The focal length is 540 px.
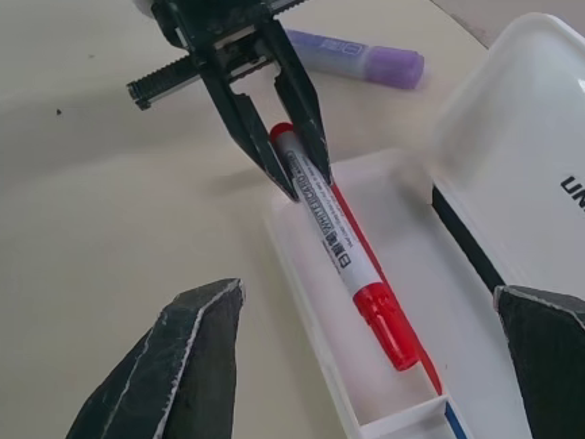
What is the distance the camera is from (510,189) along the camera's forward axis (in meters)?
0.240

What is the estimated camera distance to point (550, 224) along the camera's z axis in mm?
221

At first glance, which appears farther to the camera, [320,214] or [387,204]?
[387,204]

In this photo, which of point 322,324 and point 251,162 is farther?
point 251,162

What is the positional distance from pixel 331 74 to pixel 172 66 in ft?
0.468

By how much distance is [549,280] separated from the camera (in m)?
0.218

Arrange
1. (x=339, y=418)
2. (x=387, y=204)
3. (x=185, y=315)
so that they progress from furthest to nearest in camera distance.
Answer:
(x=387, y=204) → (x=339, y=418) → (x=185, y=315)

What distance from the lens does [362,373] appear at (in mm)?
216

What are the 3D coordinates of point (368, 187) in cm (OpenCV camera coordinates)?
(4.1, -1.7, 28.4)

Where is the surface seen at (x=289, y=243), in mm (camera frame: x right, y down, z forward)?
(-1, 12, 264)

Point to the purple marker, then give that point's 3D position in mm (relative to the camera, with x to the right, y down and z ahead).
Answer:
[357,54], at (42, -106, 344)

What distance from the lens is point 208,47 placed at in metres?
0.230

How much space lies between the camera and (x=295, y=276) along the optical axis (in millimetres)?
250

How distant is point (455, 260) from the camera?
0.249 metres

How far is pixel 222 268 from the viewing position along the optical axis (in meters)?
0.258

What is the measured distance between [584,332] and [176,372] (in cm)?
5.5

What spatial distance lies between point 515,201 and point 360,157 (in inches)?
3.68

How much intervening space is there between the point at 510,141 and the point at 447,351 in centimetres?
10.2
